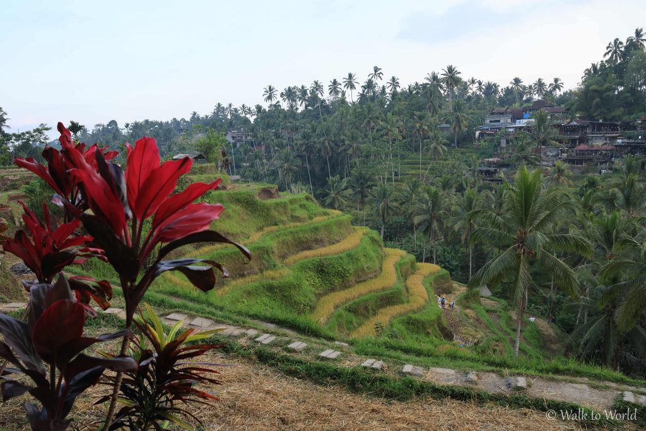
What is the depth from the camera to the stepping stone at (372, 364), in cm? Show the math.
Edges: (362, 362), (384, 367)
True size parallel to the image plane ≈ 26.9 cm
Apparent size = √((384 - 362)² + (367 - 362)²) = 23 px
Focal length ≈ 440 px
Depth = focal length × true size / apparent size = 440 × 26.9 / 23 = 514.6 cm
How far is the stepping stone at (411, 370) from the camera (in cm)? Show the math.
Edges: (402, 368), (424, 372)
True size parallel to the image plane ≈ 26.0 cm
Apparent size = √((424 - 402)² + (372 - 368)²) = 22 px
Depth = focal length × true size / apparent size = 440 × 26.0 / 22 = 520.0 cm
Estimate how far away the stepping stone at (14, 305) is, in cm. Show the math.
Edges: (3, 305), (26, 305)
True size parallel to the image plane ≈ 34.5 cm
Apparent size = 26 - 3 = 23 px
Depth = focal length × true size / apparent size = 440 × 34.5 / 23 = 660.0 cm
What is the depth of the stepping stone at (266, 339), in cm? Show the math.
Edges: (254, 340), (276, 337)
True size parallel to the image plane ≈ 29.0 cm
Apparent size = √((276 - 254)² + (340 - 337)²) = 22 px
Depth = focal length × true size / apparent size = 440 × 29.0 / 22 = 580.0 cm
